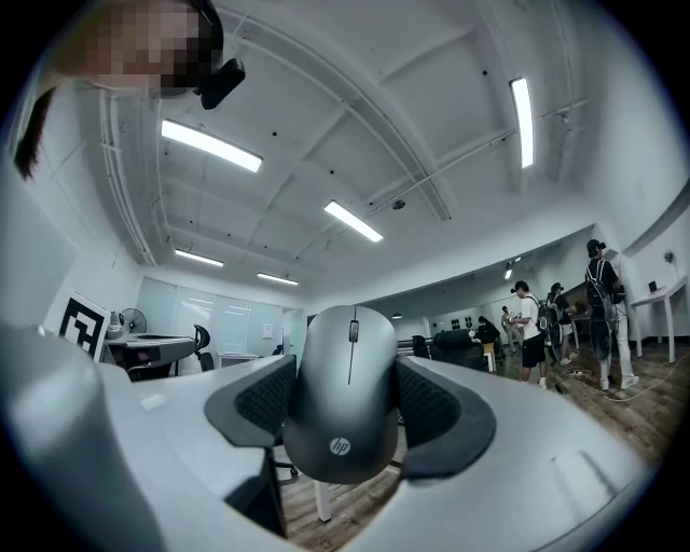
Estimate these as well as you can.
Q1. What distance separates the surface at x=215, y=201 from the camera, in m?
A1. 2.82

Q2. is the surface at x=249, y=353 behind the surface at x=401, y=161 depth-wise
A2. yep

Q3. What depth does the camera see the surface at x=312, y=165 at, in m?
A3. 2.40

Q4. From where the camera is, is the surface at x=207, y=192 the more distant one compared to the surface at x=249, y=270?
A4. nope

